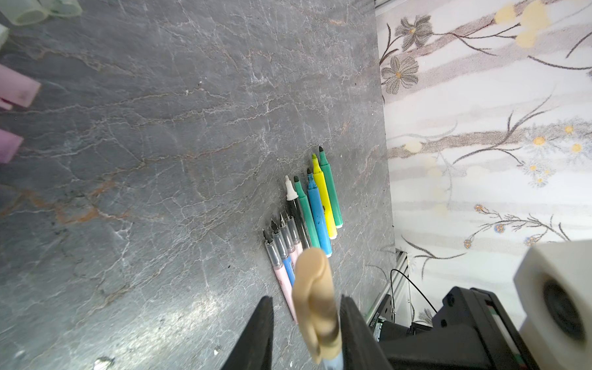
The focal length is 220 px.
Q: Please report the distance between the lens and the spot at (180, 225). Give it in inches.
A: Depth: 6.8 in.
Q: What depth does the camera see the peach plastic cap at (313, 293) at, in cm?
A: 7.2 cm, roughly.
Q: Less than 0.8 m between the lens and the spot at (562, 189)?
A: yes
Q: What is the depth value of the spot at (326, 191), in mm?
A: Its depth is about 309 mm.
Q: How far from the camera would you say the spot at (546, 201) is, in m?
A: Depth: 0.481 m.
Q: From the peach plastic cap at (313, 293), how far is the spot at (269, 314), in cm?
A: About 2.4 cm.
